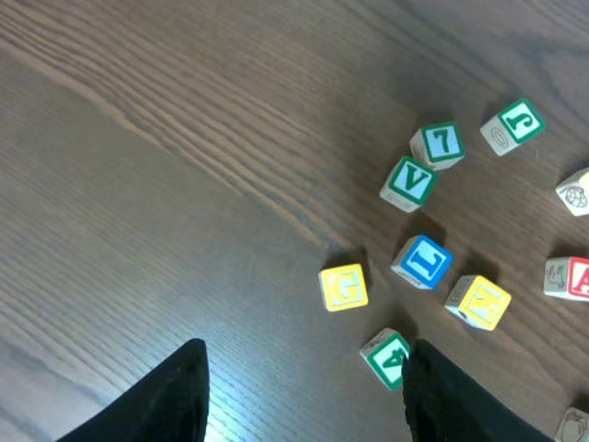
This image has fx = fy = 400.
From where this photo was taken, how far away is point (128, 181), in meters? 0.331
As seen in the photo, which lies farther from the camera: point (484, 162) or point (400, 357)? point (484, 162)
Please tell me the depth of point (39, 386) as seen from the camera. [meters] 0.307
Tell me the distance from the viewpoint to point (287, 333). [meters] 0.313
